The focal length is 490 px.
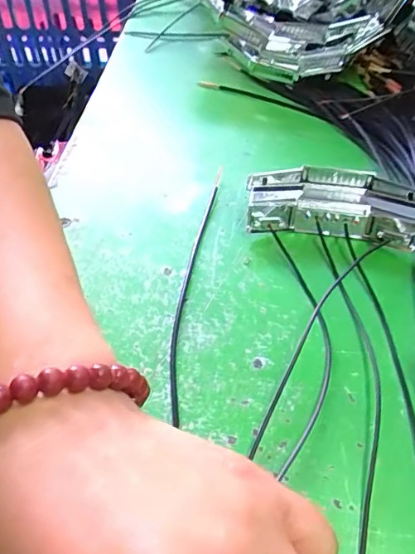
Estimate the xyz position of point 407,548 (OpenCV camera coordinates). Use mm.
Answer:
(76, 102, 181)

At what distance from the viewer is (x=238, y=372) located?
23.2cm

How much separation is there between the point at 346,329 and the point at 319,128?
191 millimetres

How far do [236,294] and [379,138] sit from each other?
0.184 meters

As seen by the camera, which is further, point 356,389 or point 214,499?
point 356,389

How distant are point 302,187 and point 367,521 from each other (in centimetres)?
18.3

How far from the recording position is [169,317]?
0.255m

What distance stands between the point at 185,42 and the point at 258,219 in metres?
0.273

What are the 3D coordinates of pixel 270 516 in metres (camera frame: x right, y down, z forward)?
(0.018, 0.067, 0.134)

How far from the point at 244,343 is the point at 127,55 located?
1.152 ft

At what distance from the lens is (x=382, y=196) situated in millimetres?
287

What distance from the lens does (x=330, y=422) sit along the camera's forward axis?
21.5 centimetres

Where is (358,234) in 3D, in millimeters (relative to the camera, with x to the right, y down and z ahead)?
(88, -25, 290)

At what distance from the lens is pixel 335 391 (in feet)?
0.738

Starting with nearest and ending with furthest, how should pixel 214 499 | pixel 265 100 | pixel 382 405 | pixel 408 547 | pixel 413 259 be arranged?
pixel 214 499 < pixel 408 547 < pixel 382 405 < pixel 413 259 < pixel 265 100

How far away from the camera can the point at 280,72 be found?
40.5 centimetres

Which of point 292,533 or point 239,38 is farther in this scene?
point 239,38

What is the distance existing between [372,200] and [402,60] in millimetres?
190

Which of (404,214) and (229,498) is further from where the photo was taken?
(404,214)

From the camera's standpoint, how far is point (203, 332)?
0.248 meters

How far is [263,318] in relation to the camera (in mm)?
253

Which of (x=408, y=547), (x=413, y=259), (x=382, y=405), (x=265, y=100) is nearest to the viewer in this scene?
(x=408, y=547)

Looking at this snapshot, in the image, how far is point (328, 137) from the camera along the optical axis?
1.219 ft
